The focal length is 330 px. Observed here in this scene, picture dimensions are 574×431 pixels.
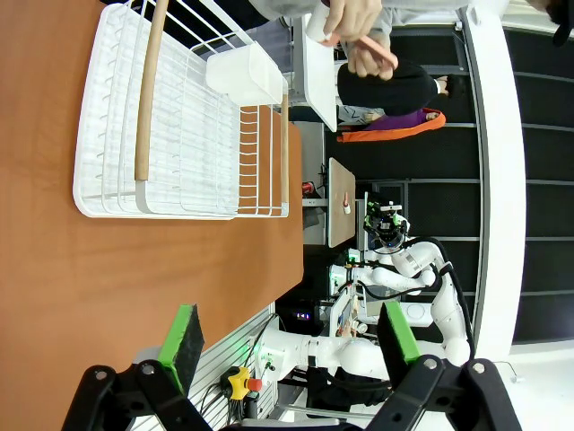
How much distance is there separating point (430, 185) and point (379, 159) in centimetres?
85.6

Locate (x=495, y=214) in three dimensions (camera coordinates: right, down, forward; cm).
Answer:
(295.4, -9.2, 393.2)

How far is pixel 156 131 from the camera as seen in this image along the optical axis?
0.488 metres

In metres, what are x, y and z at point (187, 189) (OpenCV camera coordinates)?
(-0.179, -0.058, 0.573)

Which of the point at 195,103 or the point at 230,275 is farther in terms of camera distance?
the point at 230,275

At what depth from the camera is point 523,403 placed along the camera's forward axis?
2.593 m

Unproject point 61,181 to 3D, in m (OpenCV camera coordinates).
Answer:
(-0.271, -0.047, 0.326)

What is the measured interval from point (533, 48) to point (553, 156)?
1.657 meters

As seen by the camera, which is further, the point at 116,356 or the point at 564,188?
the point at 564,188

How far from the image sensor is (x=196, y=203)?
1.963ft

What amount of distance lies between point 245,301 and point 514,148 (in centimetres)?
456.3

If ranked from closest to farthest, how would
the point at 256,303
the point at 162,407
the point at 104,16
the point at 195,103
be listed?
the point at 162,407 → the point at 104,16 → the point at 195,103 → the point at 256,303

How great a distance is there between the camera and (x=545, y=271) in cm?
363.8

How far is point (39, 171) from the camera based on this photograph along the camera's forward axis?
0.293m

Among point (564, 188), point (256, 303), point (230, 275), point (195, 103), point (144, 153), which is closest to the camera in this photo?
point (144, 153)

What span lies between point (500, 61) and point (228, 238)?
484.5 centimetres

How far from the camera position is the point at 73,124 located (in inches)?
13.20

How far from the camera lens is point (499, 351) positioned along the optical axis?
156.20 inches

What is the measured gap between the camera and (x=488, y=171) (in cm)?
390.2

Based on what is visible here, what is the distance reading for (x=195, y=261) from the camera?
1.961ft

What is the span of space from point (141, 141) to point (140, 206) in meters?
0.063

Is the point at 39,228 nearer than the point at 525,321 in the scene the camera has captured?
Yes

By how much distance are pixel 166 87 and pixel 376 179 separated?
450.9cm
